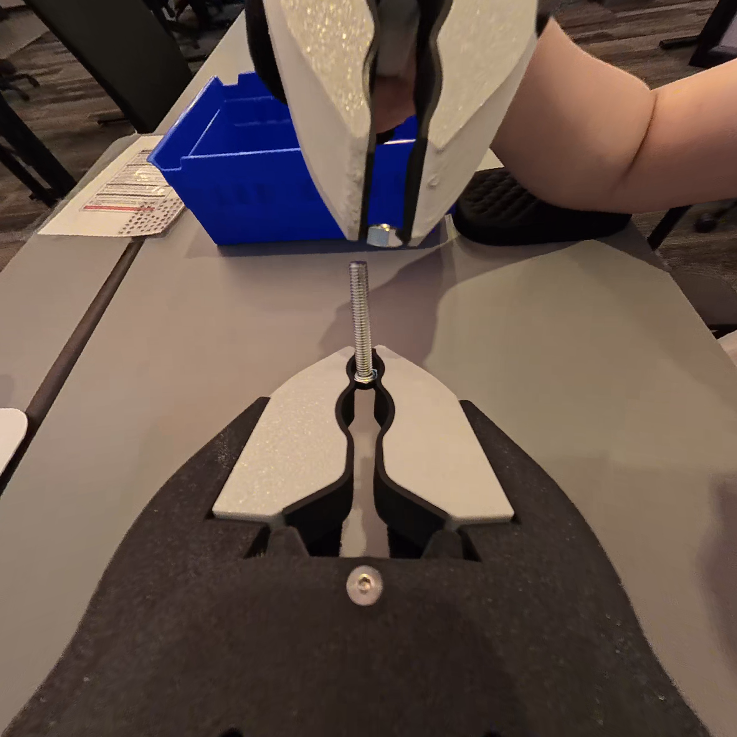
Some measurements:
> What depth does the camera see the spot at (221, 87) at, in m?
0.401
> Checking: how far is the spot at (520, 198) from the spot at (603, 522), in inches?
12.7
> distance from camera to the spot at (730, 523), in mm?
191
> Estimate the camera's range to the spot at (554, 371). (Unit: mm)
254
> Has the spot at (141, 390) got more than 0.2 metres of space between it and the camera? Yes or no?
yes
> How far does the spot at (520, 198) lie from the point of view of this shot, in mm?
343
